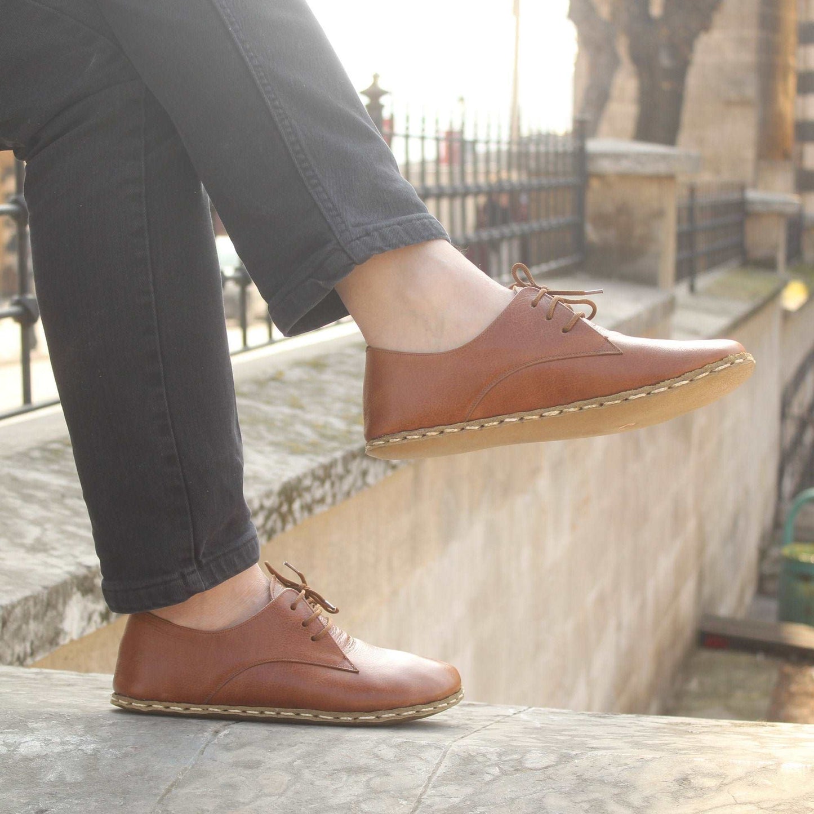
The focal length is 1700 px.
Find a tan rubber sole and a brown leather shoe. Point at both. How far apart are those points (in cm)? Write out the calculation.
Tan rubber sole: at (573, 415), depth ≈ 115.0 cm
Brown leather shoe: at (537, 380), depth ≈ 115.7 cm
Difference across the image ≈ 3.4 cm
Depth difference = 115.7 − 115.0 = 0.7 cm
Total distance = √(difference across the image² + depth difference²) = √(3.4² + 0.7²) = 3.5 cm
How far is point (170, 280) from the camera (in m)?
1.075
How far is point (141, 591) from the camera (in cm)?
110.1
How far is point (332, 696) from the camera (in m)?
1.144
